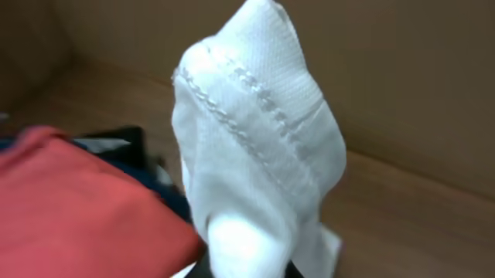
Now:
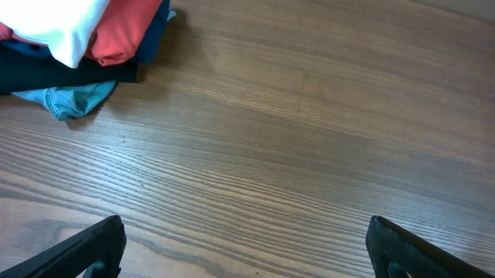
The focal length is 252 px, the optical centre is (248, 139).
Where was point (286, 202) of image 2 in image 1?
out of view
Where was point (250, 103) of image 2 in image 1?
out of view
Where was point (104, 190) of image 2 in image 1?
out of view
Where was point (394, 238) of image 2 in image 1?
on the gripper
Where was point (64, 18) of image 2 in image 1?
out of view
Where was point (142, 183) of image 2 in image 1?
out of view
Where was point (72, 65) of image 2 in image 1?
out of view
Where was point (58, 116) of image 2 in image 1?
out of view
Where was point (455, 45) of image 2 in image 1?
out of view
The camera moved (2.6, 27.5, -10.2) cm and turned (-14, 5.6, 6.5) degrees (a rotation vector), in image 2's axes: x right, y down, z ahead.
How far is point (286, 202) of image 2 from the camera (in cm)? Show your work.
Match in image 1: out of view, so can't triangulate
Depth ≈ 37.3 cm
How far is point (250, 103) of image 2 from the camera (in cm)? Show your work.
Match in image 1: out of view, so can't triangulate
Depth ≈ 42.3 cm
